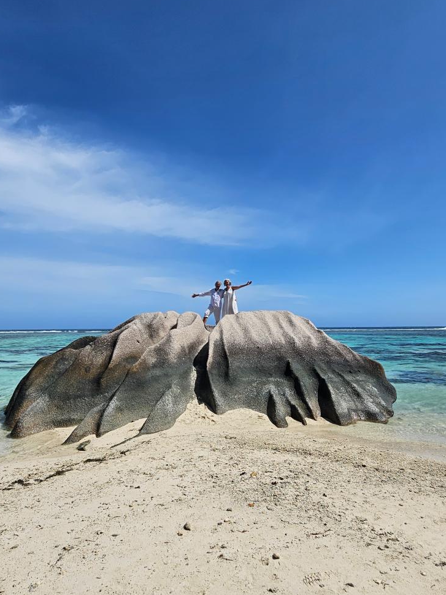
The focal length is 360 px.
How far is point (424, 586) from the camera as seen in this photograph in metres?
2.20

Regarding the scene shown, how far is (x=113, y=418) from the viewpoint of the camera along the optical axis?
5.47m

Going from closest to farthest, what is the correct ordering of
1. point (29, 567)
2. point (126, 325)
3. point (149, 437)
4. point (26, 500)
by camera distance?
point (29, 567), point (26, 500), point (149, 437), point (126, 325)

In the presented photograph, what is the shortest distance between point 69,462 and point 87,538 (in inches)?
72.7

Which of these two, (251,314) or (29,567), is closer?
(29,567)

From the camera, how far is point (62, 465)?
4258mm

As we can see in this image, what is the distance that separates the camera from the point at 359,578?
89.0 inches

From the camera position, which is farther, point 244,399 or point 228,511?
point 244,399

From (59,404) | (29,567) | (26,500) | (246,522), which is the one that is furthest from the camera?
(59,404)

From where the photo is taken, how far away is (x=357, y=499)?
10.8 feet

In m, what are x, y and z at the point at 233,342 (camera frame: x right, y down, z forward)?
(0.19, 0.84, 6.65)

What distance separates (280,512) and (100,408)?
354cm

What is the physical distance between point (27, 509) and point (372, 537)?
288cm

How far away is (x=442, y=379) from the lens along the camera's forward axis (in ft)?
35.0

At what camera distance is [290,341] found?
6791 millimetres

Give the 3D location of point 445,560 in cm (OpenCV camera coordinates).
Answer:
(150, 177, 245)

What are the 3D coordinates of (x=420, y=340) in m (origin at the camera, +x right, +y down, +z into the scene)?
(16.75, 3.74, 30.90)

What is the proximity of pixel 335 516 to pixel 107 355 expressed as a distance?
465 cm

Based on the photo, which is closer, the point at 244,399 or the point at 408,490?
the point at 408,490

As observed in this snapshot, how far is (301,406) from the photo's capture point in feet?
20.0

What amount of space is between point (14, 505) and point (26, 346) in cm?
2389

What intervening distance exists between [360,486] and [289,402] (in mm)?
2530

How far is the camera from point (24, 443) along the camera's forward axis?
535 centimetres
